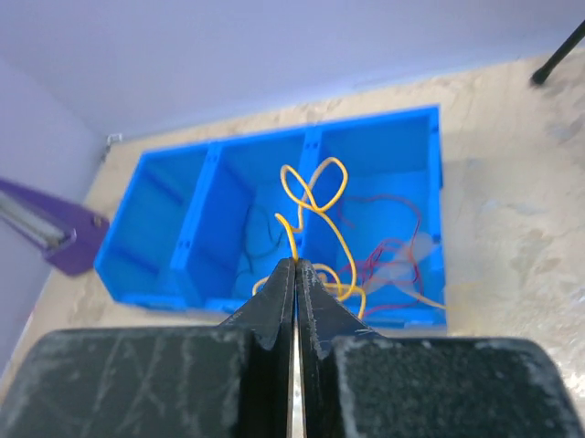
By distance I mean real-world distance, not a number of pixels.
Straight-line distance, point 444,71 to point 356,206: 28.1 cm.
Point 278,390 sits 5.4 cm from the camera.
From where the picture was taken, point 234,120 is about 72.3 cm away.
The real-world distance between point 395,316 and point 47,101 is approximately 85.8 cm.
